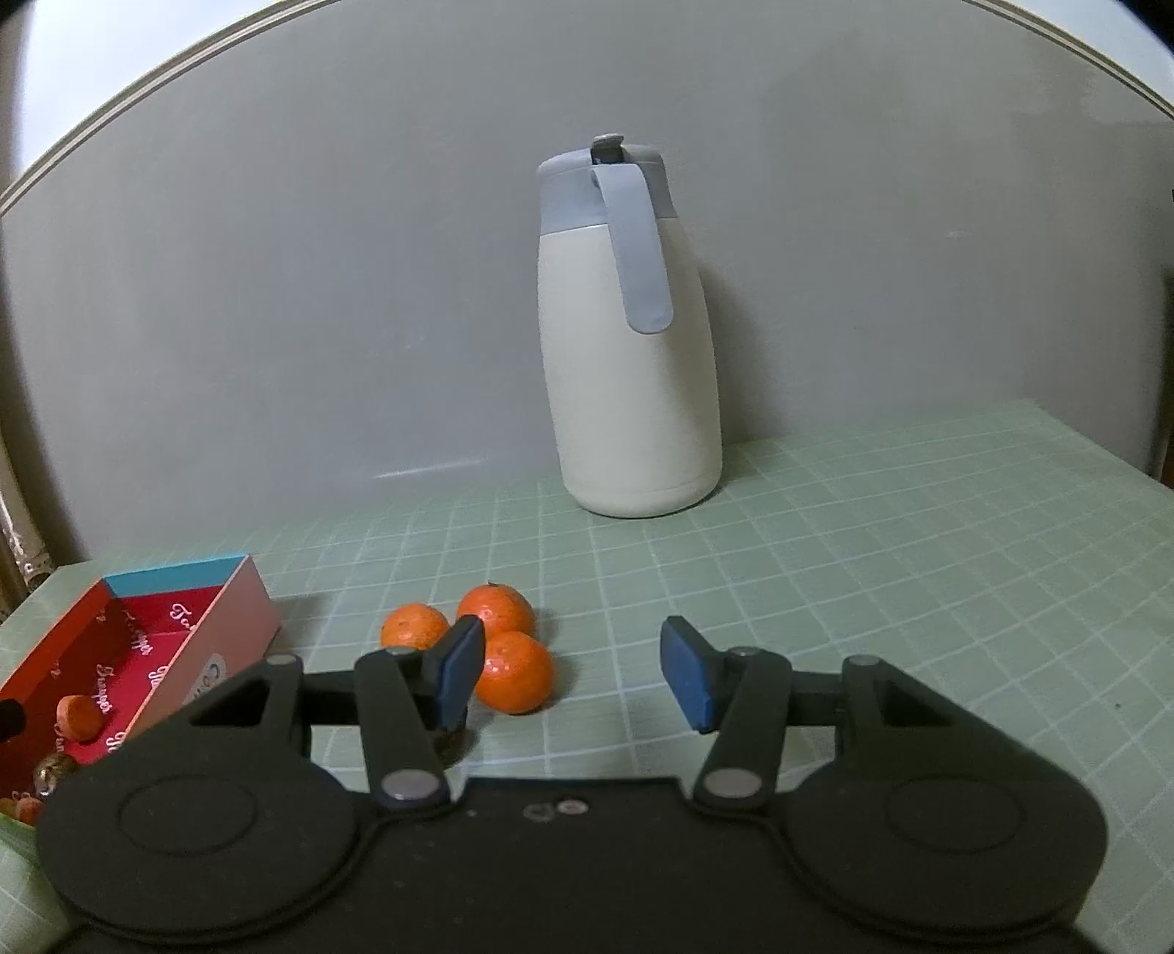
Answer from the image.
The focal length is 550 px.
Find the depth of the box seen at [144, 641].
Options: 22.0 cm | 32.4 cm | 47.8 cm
32.4 cm
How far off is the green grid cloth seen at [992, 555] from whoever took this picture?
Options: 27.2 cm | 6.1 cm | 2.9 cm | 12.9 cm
27.2 cm
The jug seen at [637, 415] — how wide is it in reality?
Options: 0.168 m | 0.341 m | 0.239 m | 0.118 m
0.118 m
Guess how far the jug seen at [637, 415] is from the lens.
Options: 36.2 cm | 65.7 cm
36.2 cm
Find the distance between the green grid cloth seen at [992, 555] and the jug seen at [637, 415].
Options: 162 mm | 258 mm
258 mm
